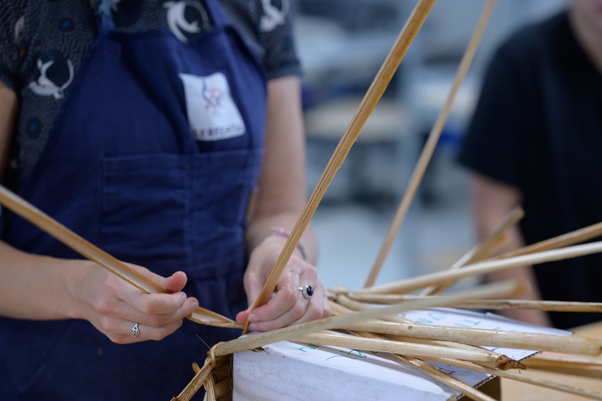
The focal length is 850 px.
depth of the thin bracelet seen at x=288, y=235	965 mm
